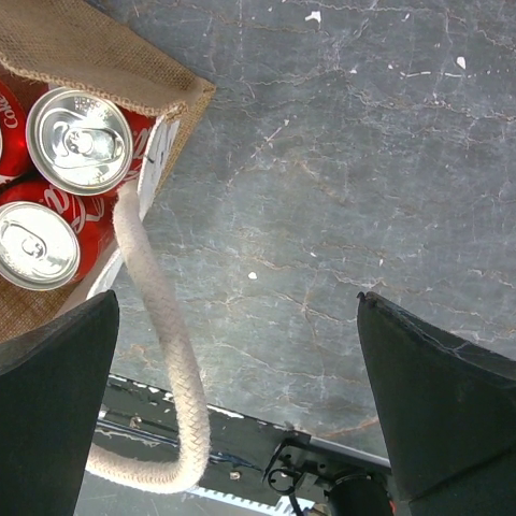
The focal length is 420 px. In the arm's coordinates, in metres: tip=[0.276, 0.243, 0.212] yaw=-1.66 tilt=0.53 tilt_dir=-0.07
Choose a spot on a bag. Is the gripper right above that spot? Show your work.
Bag: pixel (56, 42)
Where the gripper would land: (240, 192)
Error right in the picture ~ -0.096 m
Error up in the picture ~ 0.099 m
Picture right, in the arm's axes = (cos(yaw), sin(yaw)) = (cos(-1.66), sin(-1.66)) = (-0.089, -0.996)
Picture up, in the arm's axes = (-sin(yaw), cos(yaw)) = (0.996, -0.089)
Move = error right * picture right + error up * picture up = -0.096 * (-0.089, -0.996) + 0.099 * (0.996, -0.089) = (0.107, 0.087) m
Goal = tip + move = (0.276, 0.243) + (0.107, 0.087) = (0.383, 0.330) m
Length of the move = sqrt(0.107**2 + 0.087**2) = 0.138 m
Lined up (within 0.02 m)? 0.138 >= 0.02, so no
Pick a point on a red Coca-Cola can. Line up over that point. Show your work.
Red Coca-Cola can: pixel (46, 235)
Where the gripper would land: (240, 192)
Error right in the picture ~ -0.106 m
Error up in the picture ~ 0.000 m
Picture right, in the arm's axes = (cos(yaw), sin(yaw)) = (cos(-1.66), sin(-1.66)) = (-0.089, -0.996)
Picture up, in the arm's axes = (-sin(yaw), cos(yaw)) = (0.996, -0.089)
Move = error right * picture right + error up * picture up = -0.106 * (-0.089, -0.996) + 0.000 * (0.996, -0.089) = (0.009, 0.106) m
Goal = tip + move = (0.276, 0.243) + (0.009, 0.106) = (0.285, 0.349) m
Length of the move = sqrt(0.009**2 + 0.106**2) = 0.106 m
Lined up before moving (within 0.02 m)? 0.106 >= 0.02, so no
